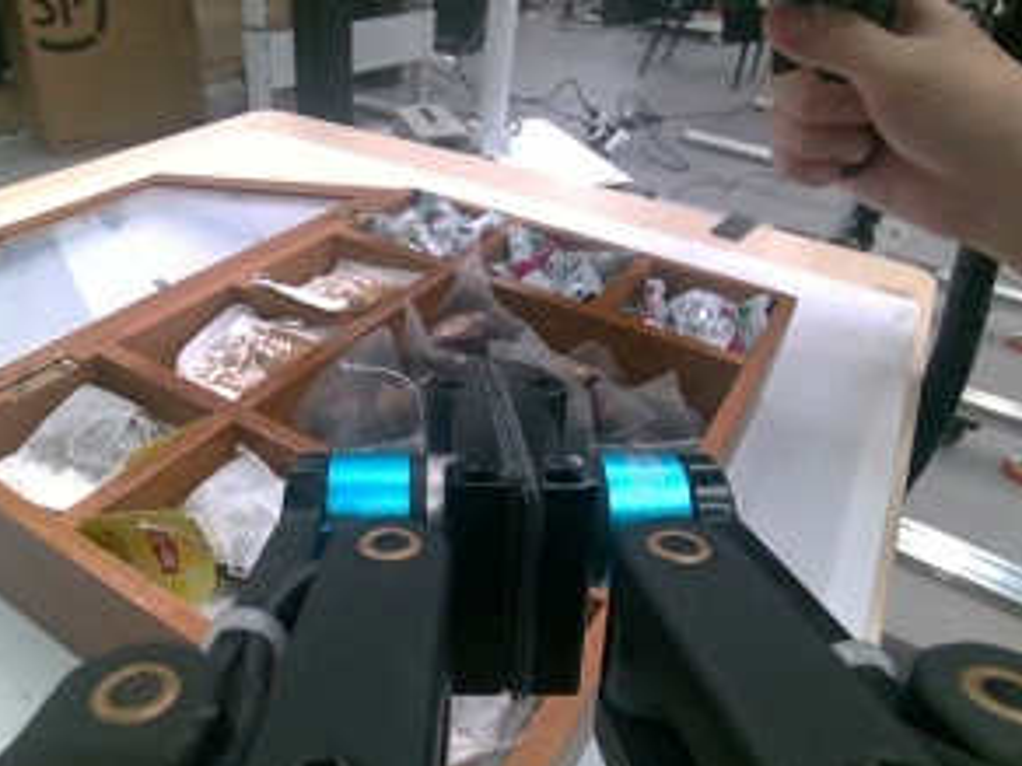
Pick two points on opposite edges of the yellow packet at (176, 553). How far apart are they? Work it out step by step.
Actual size ≈ 2.8 cm
Edges: (119, 514), (215, 580)
Apparent size = √((215 - 119)² + (580 - 514)²) = 116 px
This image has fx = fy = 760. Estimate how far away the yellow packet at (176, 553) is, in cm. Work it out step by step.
Distance from the camera = focal length · actual size / apparent size = 760 · 2.8 / 116 = 18.3 cm
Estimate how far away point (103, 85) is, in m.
2.315
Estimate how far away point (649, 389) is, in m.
0.256
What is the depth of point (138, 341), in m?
0.262
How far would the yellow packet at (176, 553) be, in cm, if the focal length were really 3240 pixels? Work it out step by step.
Distance from the camera = focal length · actual size / apparent size = 3240 · 2.8 / 116 = 78.2 cm
